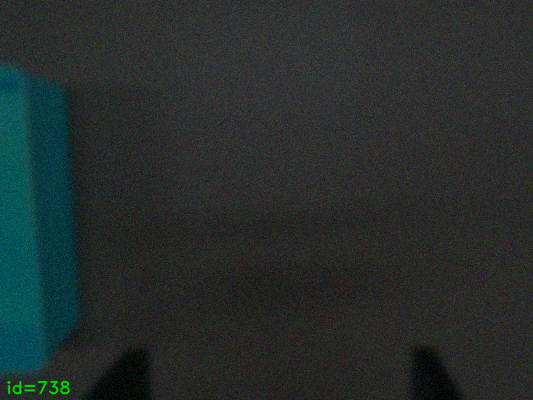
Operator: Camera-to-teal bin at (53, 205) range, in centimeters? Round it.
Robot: 49
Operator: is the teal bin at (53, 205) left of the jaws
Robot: Yes.
